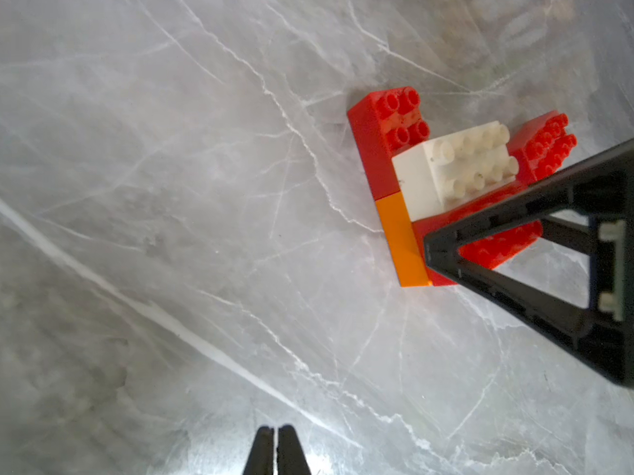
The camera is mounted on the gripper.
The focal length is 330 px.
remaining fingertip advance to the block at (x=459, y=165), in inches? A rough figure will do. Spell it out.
four inches

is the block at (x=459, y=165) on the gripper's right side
yes

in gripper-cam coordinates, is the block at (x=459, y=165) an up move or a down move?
up

